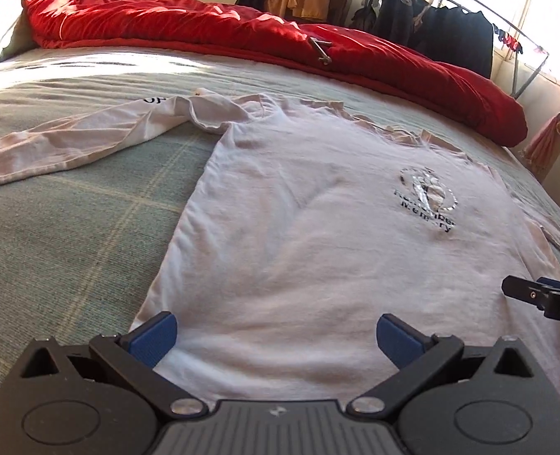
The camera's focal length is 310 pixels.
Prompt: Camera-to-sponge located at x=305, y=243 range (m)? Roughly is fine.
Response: Can't see any sponge

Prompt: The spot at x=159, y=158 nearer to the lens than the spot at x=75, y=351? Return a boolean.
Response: False

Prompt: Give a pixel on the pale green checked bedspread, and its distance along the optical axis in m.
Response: x=53, y=245, 0.16 metres

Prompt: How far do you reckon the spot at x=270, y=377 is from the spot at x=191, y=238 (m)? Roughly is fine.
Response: Roughly 0.10 metres

